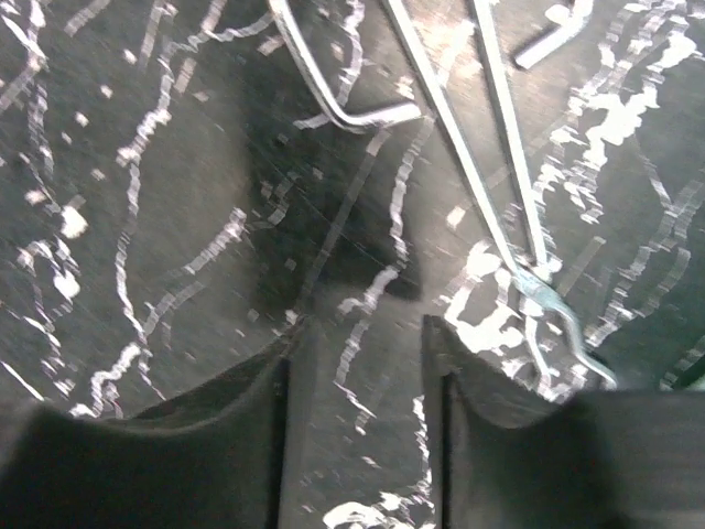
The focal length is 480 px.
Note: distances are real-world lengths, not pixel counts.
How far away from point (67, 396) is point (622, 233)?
0.199 meters

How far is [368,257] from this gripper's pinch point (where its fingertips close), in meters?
0.022

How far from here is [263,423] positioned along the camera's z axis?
8.4 centimetres

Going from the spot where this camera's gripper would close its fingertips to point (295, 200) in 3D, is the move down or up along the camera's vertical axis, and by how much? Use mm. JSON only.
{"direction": "up", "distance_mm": 38}

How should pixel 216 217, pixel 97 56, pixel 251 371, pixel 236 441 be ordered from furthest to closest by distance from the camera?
pixel 216 217 → pixel 97 56 → pixel 251 371 → pixel 236 441

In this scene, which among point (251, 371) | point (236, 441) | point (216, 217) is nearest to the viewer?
point (236, 441)

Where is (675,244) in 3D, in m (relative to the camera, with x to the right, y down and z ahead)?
(0.110, -0.007, 0.153)

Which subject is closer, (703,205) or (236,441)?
(236,441)

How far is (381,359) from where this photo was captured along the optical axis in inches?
6.77

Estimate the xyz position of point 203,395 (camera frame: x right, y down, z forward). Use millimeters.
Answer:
(-26, 23, 87)

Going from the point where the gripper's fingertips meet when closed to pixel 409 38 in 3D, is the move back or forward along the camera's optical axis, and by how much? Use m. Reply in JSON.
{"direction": "back", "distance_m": 0.026}

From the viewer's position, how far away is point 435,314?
6.43 inches

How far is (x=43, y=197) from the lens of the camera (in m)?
0.141

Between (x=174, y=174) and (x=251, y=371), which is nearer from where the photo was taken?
(x=251, y=371)

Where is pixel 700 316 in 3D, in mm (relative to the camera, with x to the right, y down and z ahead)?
(131, 20, 168)

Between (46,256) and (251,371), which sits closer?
(251,371)

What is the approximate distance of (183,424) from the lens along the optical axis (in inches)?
2.58

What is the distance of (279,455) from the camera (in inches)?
3.76

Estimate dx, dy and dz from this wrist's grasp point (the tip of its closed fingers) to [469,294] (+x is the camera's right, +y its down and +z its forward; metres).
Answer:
(0.035, -0.009, 0.011)

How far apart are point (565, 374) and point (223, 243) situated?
135 millimetres

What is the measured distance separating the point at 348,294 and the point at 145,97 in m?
0.081

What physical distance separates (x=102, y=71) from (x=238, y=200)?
0.149 ft

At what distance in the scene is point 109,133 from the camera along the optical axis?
0.133 m

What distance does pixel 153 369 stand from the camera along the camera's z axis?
17.0 cm

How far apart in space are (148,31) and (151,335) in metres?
0.093

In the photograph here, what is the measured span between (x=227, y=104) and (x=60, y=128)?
0.044 meters

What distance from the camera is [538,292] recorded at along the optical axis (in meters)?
0.161
